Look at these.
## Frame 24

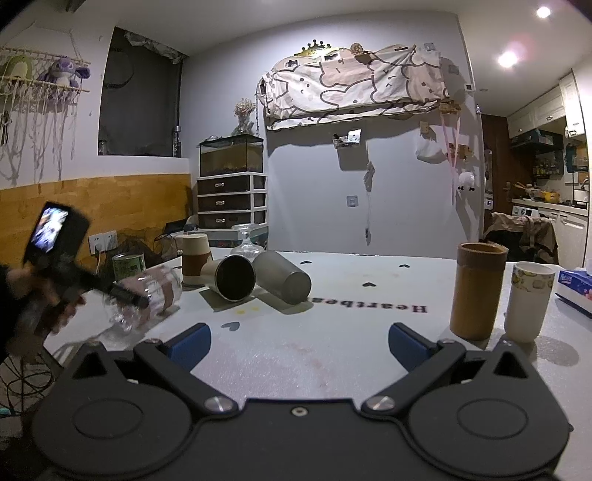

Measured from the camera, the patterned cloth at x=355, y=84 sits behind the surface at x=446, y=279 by 0.60 m.
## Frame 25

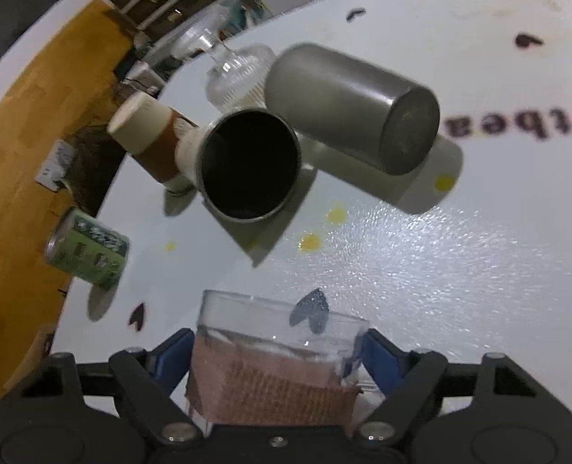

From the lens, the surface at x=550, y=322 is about 0.12 m away.
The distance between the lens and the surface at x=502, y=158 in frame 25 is 0.17 m.
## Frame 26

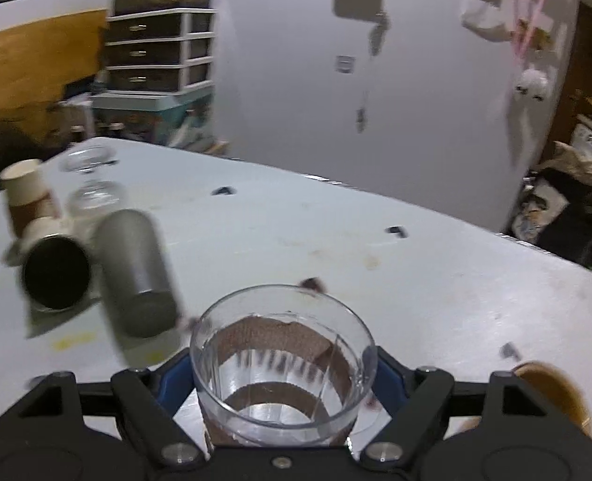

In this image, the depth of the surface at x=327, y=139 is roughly 1.12 m.
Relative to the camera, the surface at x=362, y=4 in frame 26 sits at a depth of 0.84 m.
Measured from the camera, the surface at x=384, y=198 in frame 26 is 0.53 m away.
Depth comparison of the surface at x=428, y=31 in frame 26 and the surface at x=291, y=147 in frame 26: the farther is the surface at x=291, y=147 in frame 26.
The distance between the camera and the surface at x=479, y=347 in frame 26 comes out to 0.31 m.
